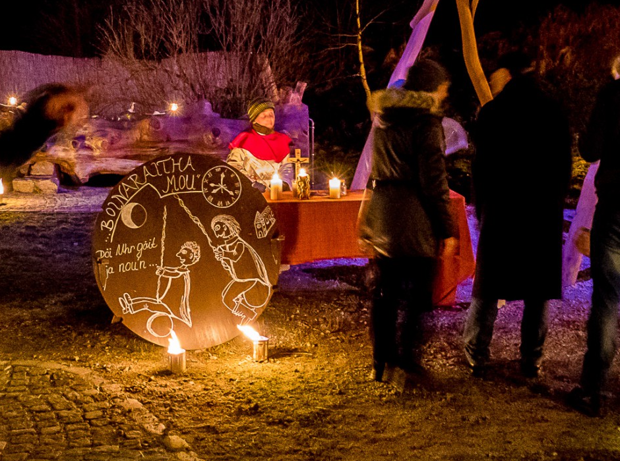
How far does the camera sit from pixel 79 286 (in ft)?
24.7

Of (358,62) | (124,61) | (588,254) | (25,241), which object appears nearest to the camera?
(588,254)

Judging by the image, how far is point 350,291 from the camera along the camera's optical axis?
7316 mm

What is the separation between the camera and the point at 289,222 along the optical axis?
6.26 m

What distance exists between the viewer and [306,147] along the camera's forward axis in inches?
572

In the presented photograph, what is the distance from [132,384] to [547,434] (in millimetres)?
2569

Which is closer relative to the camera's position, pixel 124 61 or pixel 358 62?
pixel 124 61

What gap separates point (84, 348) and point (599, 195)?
3.75 metres

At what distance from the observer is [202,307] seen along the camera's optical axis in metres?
5.20

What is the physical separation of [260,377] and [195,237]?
105cm

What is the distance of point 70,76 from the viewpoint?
20858 millimetres

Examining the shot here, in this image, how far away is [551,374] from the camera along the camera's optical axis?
16.6ft

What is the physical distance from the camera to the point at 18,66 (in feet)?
68.2

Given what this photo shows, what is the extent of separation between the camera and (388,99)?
442 centimetres

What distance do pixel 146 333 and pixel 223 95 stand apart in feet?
45.4

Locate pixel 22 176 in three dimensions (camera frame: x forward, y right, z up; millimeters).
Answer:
(14148, -5361, 1012)

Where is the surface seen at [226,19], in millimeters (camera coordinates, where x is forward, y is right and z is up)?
(18848, -2076, 5266)

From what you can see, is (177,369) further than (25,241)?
No

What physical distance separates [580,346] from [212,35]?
50.0 ft

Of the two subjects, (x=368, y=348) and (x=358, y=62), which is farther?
(x=358, y=62)

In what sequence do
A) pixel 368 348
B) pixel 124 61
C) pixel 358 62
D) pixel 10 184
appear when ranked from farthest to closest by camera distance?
pixel 358 62
pixel 124 61
pixel 10 184
pixel 368 348

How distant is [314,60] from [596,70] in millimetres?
7774

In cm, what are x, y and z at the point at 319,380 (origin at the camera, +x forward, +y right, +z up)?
(493, 6, -99)
